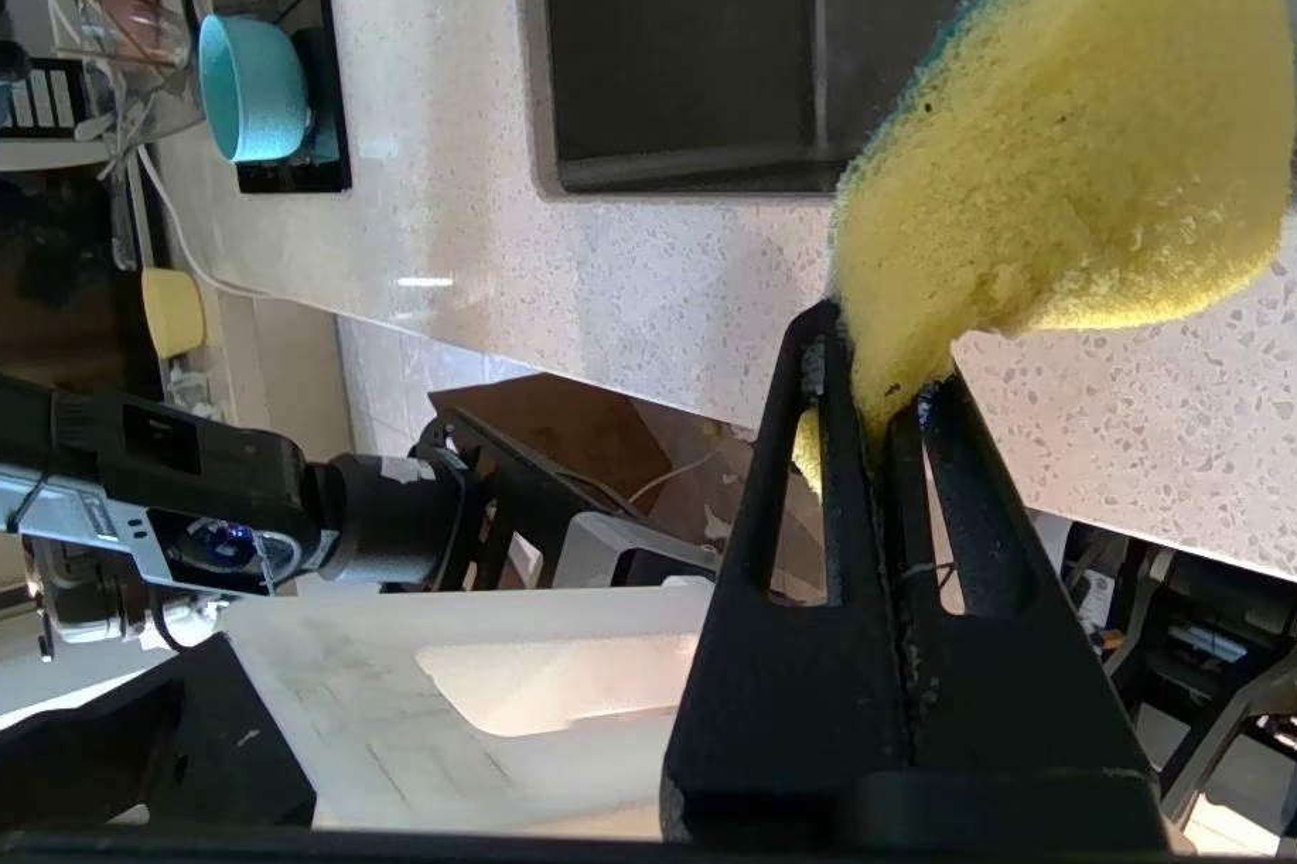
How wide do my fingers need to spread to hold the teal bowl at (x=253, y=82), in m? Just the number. 0.088
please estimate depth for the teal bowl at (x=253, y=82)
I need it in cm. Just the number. 71.0
